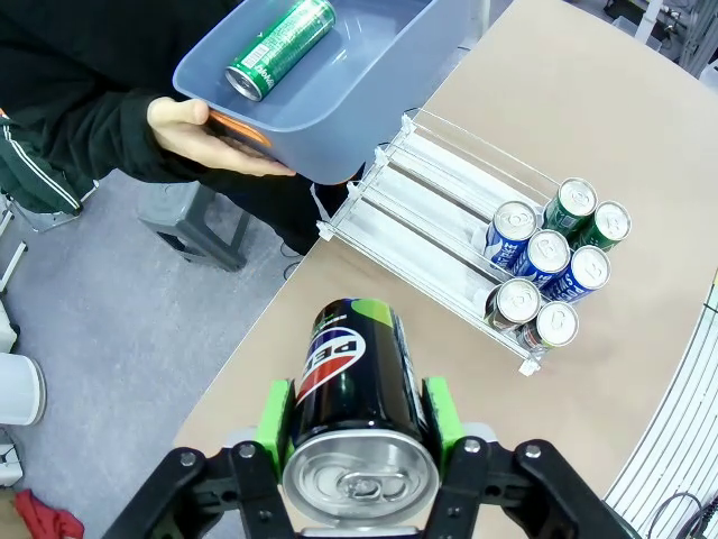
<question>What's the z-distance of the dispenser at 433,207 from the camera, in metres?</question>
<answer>Roughly 0.609m.</answer>
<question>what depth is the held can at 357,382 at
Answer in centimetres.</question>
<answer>Depth: 12.6cm.</answer>
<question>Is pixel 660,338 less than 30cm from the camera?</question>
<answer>Nope</answer>
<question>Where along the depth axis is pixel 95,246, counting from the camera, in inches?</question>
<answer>70.8in.</answer>
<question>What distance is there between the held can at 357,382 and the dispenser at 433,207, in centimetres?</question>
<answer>Somewhere around 51.4cm.</answer>
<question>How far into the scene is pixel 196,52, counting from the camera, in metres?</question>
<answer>Pixel 196,52 sits about 0.340m away.</answer>
